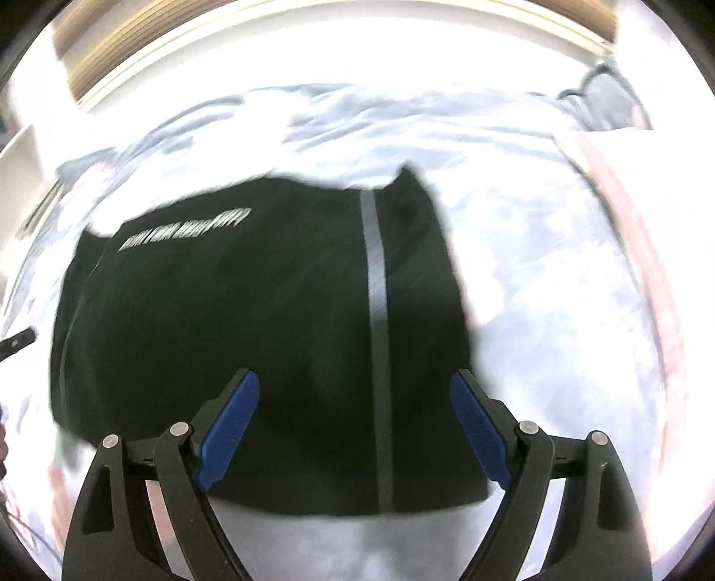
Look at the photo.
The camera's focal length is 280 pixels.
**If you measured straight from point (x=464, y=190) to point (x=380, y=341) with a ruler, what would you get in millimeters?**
Straight line: 250 mm.

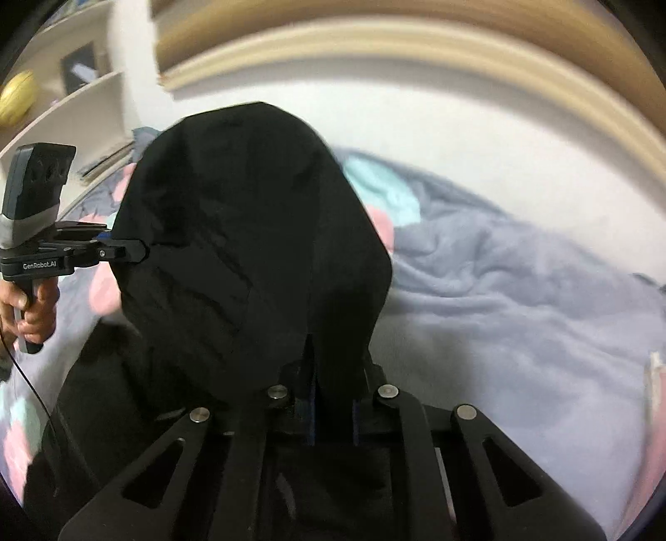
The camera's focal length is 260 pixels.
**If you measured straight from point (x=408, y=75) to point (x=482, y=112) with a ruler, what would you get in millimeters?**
Straight line: 124 mm.

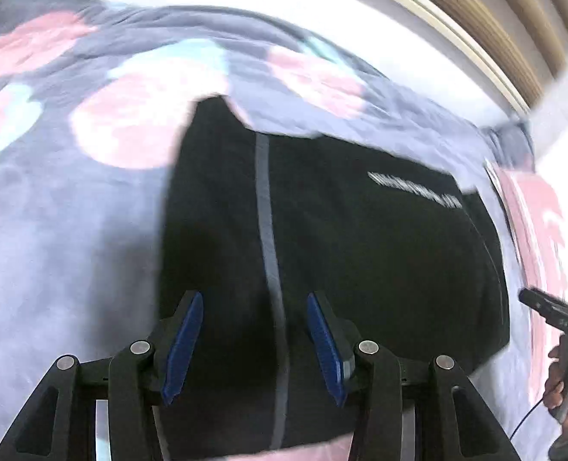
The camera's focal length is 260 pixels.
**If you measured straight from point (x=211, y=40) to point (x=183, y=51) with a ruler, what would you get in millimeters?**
Straight line: 74 mm.

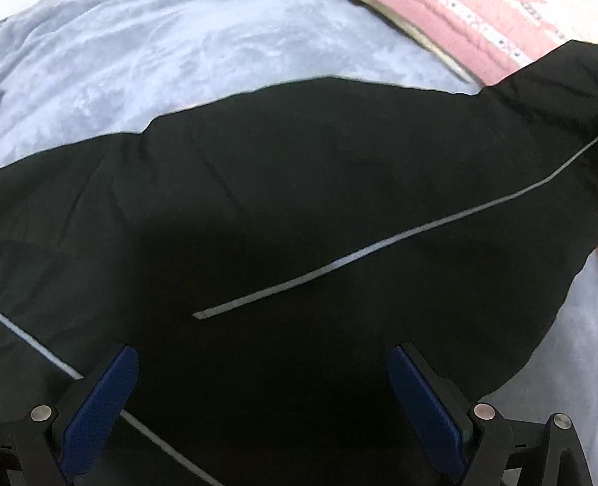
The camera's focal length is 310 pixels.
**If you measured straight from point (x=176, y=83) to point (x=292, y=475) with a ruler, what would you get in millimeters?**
Straight line: 272 mm.

